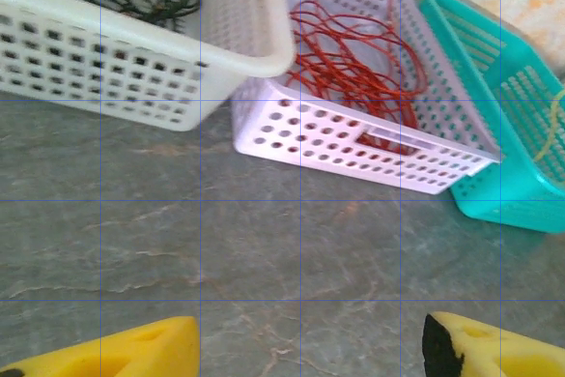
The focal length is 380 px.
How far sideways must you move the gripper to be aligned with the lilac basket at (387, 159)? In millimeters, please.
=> right 71 millimeters
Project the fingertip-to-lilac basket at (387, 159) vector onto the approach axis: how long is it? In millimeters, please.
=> approx. 258 millimeters
